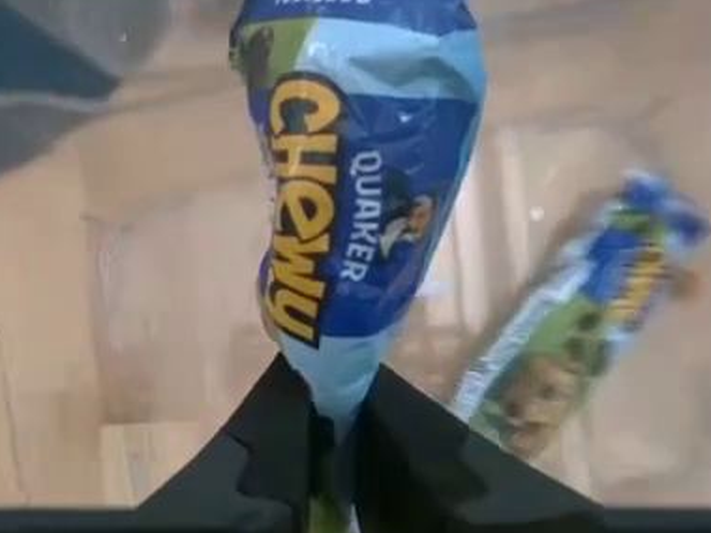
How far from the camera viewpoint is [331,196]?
0.229 feet

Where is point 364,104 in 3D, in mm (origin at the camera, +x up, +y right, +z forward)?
(17, 1, 66)

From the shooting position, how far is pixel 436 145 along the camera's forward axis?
0.228 ft

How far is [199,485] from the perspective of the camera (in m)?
0.060

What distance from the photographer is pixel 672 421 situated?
242 millimetres

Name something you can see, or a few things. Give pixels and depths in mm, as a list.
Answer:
- dark blue bar [573, 318]: 224 mm

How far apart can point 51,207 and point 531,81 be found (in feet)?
0.657

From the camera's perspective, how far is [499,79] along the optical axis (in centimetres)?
25.1

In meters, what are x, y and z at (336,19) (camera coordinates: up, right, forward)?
(0.026, -0.002, 0.066)

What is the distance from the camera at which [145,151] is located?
0.800 ft

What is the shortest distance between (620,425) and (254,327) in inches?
5.59

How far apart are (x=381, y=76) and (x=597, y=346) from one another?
0.182m

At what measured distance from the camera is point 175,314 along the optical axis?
9.40 inches

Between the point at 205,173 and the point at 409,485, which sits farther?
the point at 205,173

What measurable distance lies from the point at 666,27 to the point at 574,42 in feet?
0.111

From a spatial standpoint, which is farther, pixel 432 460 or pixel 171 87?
pixel 171 87

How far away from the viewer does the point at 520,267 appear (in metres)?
0.244
